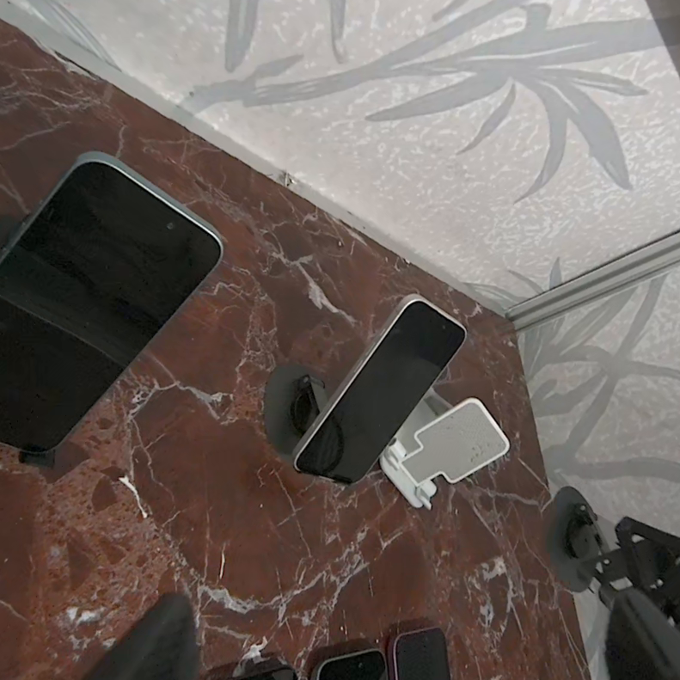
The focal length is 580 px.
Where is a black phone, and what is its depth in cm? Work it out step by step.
Location: (385, 386)
Edge pixels: (320, 475), (441, 310)
Apparent size = √((441 - 320)² + (475 - 310)²) = 205 px
True size ≈ 14.5 cm
Distance = focal length × true size / apparent size = 580 × 14.5 / 205 = 41.0 cm
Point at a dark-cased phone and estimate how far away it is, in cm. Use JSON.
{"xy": [47, 325], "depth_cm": 25.8}
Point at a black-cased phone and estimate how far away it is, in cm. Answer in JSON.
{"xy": [419, 672], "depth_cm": 46.4}
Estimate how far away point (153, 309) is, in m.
0.272
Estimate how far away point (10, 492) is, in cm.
29.6
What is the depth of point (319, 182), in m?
0.632
